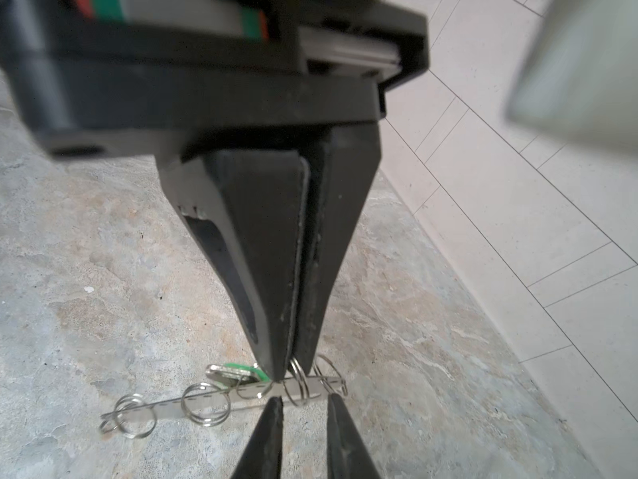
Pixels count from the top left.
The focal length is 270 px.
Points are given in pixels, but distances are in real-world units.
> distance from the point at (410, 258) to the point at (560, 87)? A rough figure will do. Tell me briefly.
It's about 317mm.
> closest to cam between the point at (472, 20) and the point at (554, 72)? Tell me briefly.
The point at (554, 72) is nearer.
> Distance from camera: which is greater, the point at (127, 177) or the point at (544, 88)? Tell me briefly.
The point at (544, 88) is the more distant one.
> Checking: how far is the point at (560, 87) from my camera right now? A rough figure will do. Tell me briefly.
That's 442mm.
